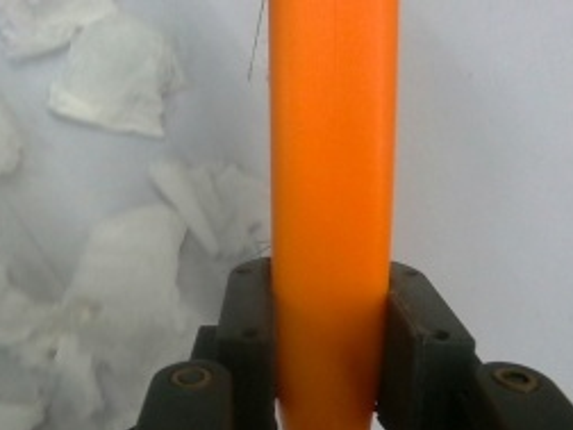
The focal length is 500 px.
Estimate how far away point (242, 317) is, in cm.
8.3
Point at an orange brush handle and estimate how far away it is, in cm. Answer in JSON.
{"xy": [330, 35], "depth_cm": 7.8}
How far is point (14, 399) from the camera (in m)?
0.190
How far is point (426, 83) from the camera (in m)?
0.219
